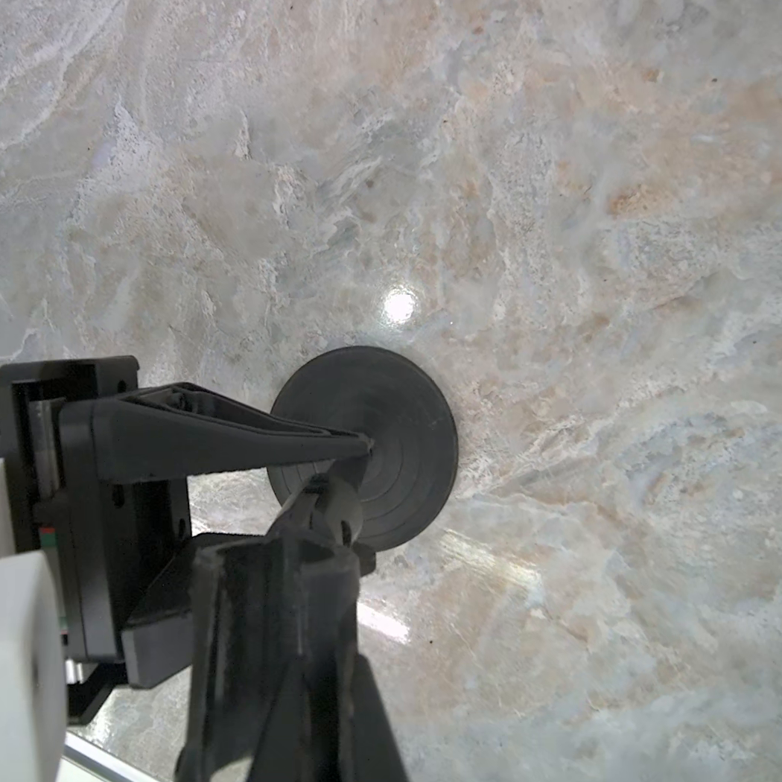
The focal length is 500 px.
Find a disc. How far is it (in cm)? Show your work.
Pixel: (362, 391)
Edges: (323, 354), (434, 517)
Apparent size = sqrt((434 - 323)^2 + (517 - 354)^2) = 197 px
True size ≈ 11.1 cm
Distance from the camera = focal length * true size / apparent size = 500 * 11.1 / 197 = 28.2 cm
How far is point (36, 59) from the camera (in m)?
0.315
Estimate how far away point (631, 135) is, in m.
0.273
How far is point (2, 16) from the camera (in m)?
0.316
